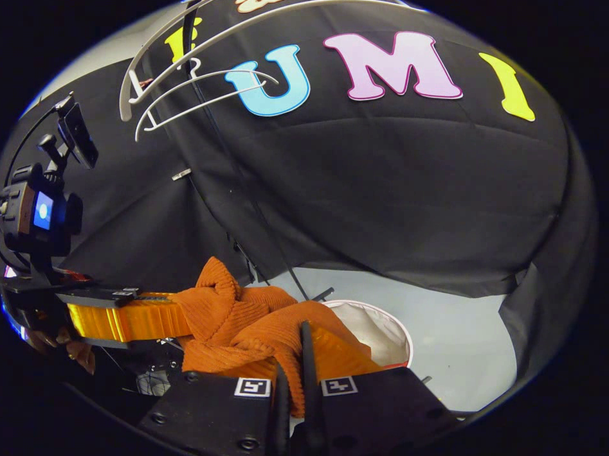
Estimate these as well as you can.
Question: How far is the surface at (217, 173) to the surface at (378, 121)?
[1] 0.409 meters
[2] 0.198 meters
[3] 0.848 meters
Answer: 3

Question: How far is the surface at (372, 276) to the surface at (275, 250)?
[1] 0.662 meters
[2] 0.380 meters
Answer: 1

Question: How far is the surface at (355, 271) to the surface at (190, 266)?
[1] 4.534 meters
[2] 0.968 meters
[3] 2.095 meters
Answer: 2

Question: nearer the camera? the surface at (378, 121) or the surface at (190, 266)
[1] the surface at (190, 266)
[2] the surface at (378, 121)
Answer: 2

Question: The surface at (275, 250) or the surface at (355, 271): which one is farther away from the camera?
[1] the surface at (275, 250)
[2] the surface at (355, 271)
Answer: 1

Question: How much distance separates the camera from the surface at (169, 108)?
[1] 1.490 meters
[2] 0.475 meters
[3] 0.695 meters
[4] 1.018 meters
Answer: 3

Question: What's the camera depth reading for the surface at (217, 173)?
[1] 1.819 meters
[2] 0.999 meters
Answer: 2

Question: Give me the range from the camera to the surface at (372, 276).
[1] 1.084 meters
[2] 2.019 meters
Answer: 1

